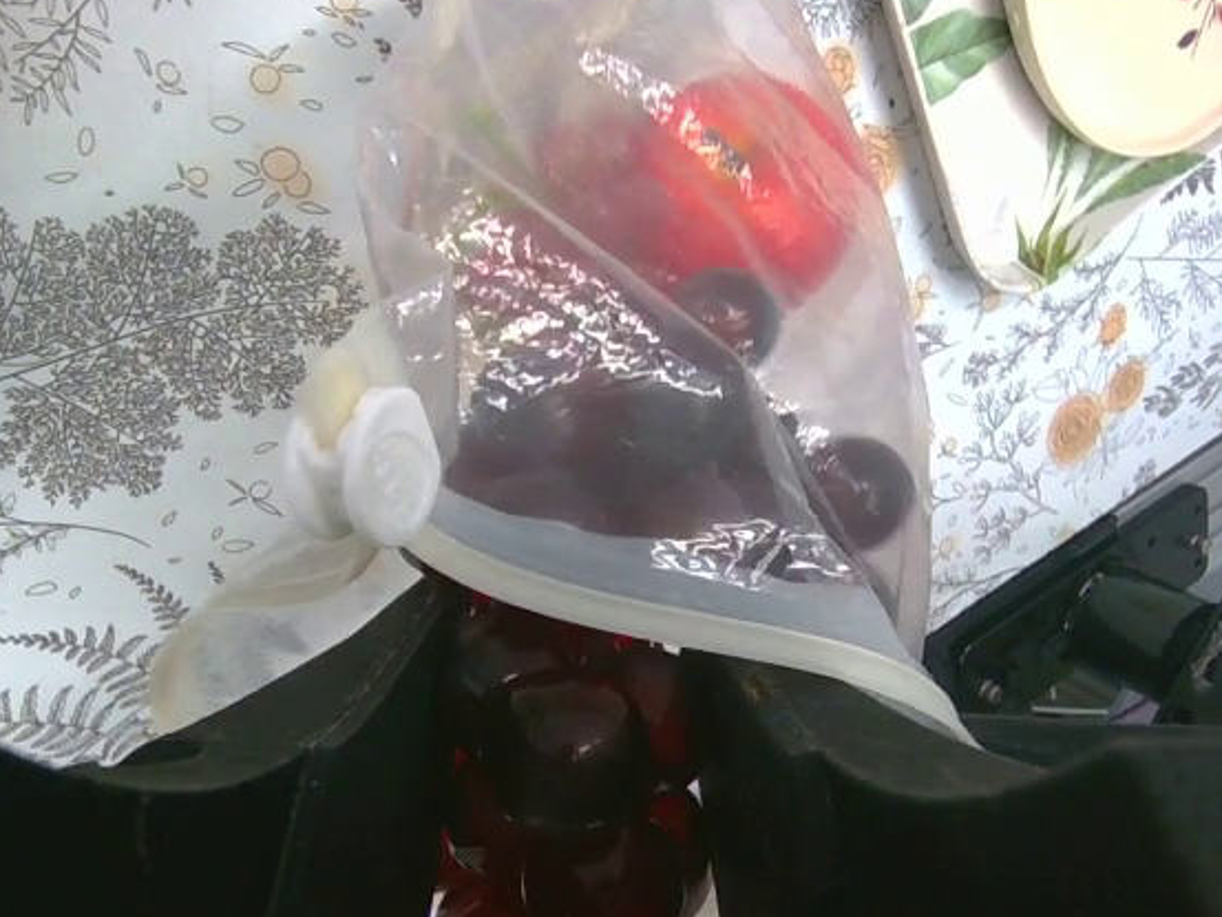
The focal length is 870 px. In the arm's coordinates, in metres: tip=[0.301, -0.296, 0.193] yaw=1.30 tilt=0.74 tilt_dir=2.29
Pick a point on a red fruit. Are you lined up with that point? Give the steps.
Red fruit: at (604, 909)
Going straight down, the gripper lands at: (571, 592)
Error right in the image ~ -0.015 m, after correcting for the viewing angle (in raw pixels, the point is right of the landing spot)
Error up in the image ~ -0.027 m
Image right, in the arm's axes = (cos(yaw), sin(yaw)) = (cos(1.30), sin(1.30)) = (0.267, 0.964)
Image up, in the arm's axes = (-sin(yaw), cos(yaw)) = (-0.964, 0.267)
Move = error right * image right + error up * image up = -0.015 * (0.267, 0.964) + (-0.027) * (-0.964, 0.267) = (0.022, -0.022) m
Goal = tip + move = (0.301, -0.296) + (0.022, -0.022) = (0.323, -0.318) m
Length of the move = sqrt(0.022**2 + (-0.022)**2) = 0.031 m
Lined up (within 0.02 m)? 0.031 >= 0.02, so no
